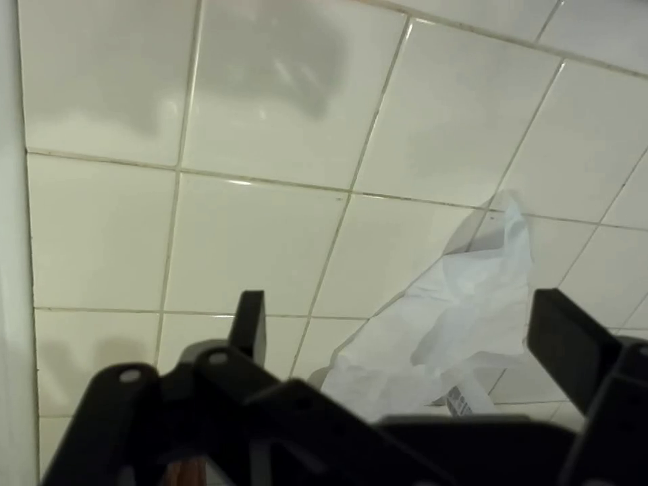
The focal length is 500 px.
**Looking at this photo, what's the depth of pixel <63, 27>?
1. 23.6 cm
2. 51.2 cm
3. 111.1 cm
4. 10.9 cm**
1

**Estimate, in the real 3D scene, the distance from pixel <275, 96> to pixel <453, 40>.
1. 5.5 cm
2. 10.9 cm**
2

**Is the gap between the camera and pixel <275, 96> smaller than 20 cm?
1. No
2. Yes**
1

